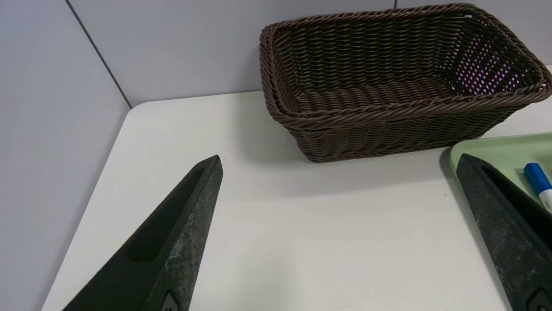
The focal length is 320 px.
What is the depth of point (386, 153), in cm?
38.9
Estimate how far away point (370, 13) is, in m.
0.415
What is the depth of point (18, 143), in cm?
29.2
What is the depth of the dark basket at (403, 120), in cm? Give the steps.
Physical size: about 29.5 cm
Edges: (264, 95), (544, 64)
Apparent size = sqrt((544 - 264)^2 + (95 - 64)^2) = 282 px
Depth = focal length * physical size / apparent size = 320 * 29.5 / 282 = 33.5 cm
